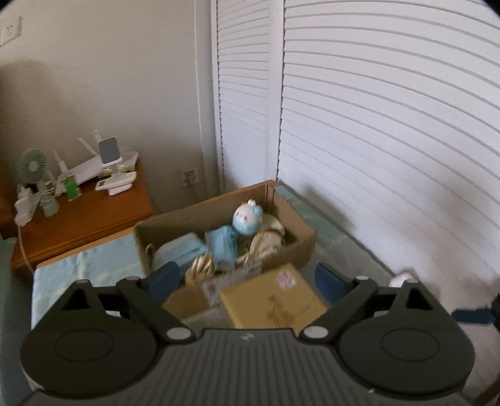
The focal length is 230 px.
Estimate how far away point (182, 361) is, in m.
0.047
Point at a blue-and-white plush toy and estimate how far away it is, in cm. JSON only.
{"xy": [247, 219], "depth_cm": 34.8}
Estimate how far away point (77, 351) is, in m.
0.041
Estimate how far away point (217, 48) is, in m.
0.681
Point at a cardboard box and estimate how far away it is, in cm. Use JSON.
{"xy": [277, 299], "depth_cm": 23.2}
